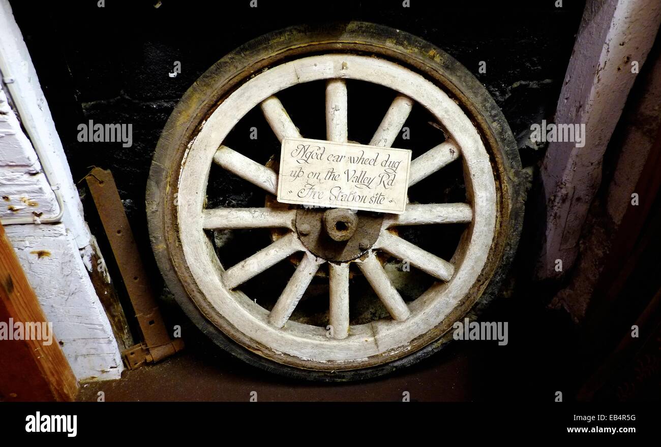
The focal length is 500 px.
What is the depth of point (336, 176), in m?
1.33
